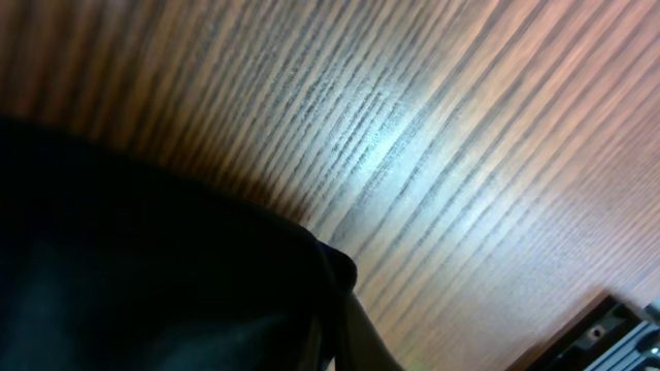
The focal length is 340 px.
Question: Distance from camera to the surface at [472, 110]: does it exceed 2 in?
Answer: yes

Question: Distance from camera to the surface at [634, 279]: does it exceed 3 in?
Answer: yes

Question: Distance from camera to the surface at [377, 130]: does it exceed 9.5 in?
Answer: no

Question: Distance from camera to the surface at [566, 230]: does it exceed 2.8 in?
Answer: yes

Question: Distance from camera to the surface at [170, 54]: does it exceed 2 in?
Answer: yes

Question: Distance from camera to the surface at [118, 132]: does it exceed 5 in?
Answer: no

